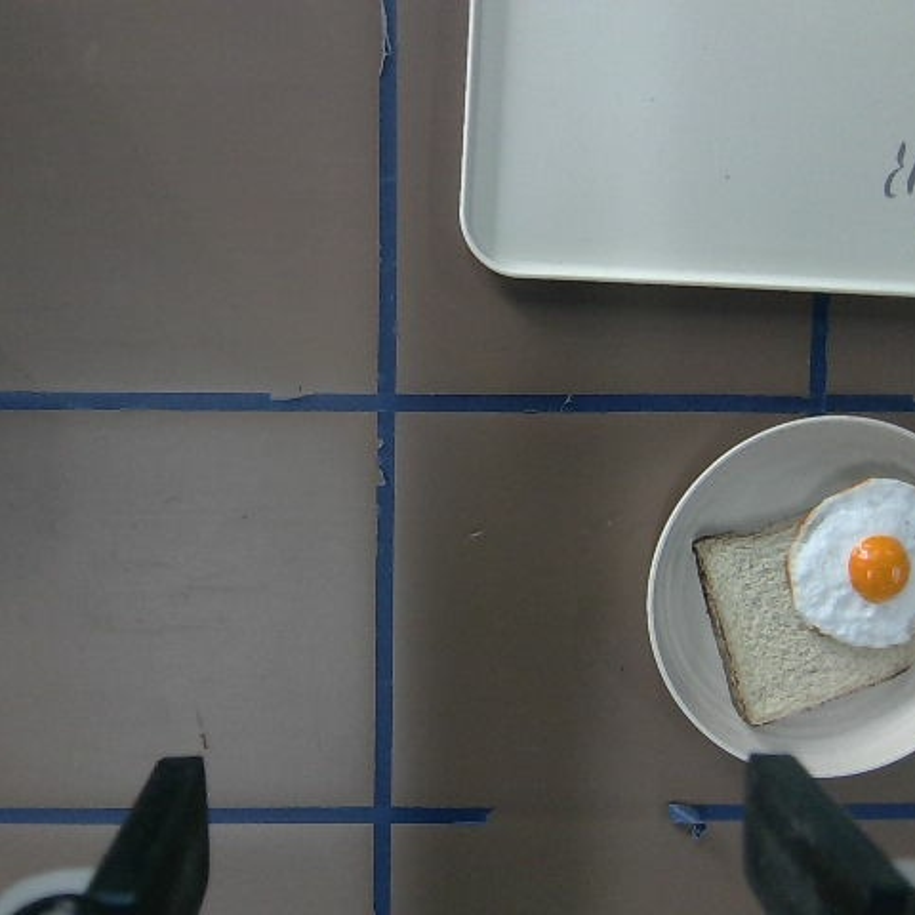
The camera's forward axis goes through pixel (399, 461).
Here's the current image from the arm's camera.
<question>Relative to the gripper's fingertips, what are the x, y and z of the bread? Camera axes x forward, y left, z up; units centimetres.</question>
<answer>32.7, -20.1, -5.7</answer>
